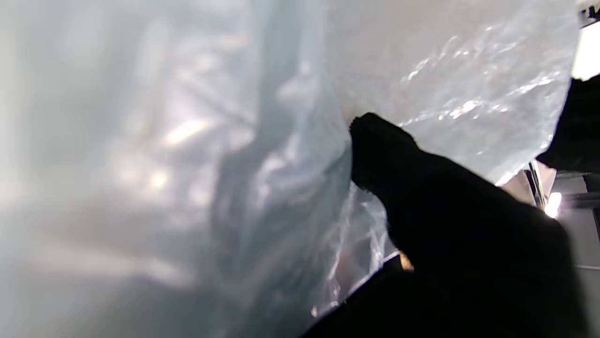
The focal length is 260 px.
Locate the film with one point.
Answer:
(187, 154)

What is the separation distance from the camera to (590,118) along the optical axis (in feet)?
0.60

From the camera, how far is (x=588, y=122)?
18.1 cm
